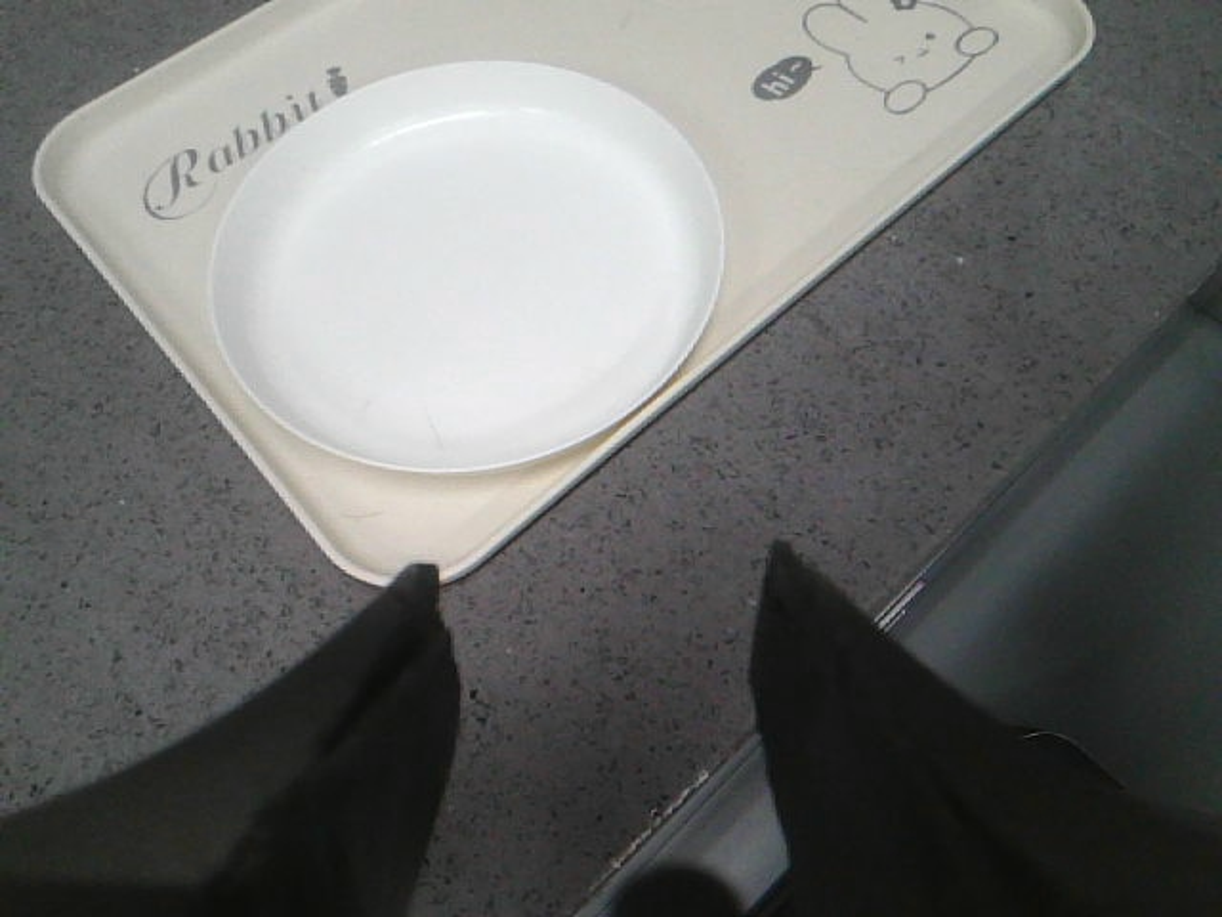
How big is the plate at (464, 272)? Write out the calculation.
Actual size ~ 18.3 cm
Edges: (210, 266), (720, 266)
Size in pixels = 720 - 210 = 510 px
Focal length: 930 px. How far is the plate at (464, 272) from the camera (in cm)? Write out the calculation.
Distance = focal length * actual size / size in pixels = 930 * 18.3 / 510 = 33.4 cm
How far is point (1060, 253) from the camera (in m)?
0.348
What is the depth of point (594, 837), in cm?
26.1
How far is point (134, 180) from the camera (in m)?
0.382
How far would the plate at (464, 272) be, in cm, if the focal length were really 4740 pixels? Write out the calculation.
Distance = focal length * actual size / size in pixels = 4740 * 18.3 / 510 = 170.1 cm
